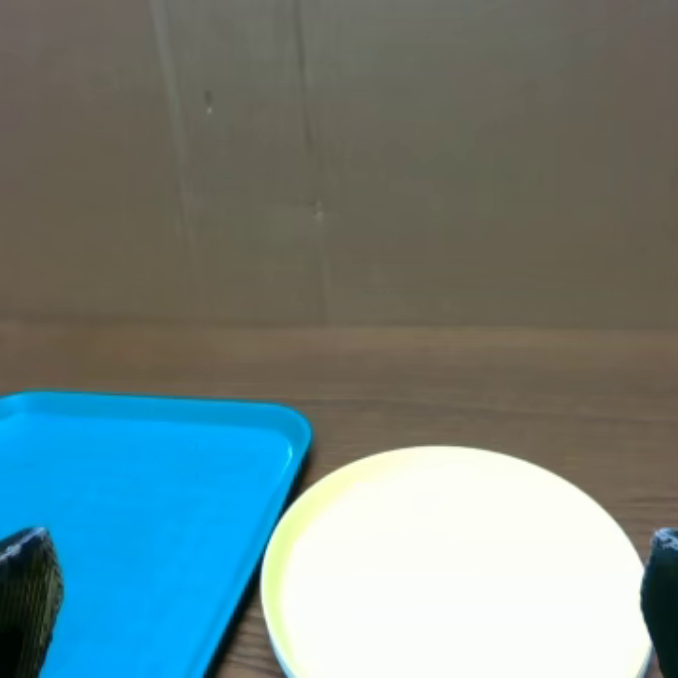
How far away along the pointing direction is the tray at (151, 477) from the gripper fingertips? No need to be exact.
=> Approx. 275 millimeters.
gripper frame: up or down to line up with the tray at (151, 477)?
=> Down.
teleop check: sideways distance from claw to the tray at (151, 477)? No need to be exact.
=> 140 millimeters to the left.
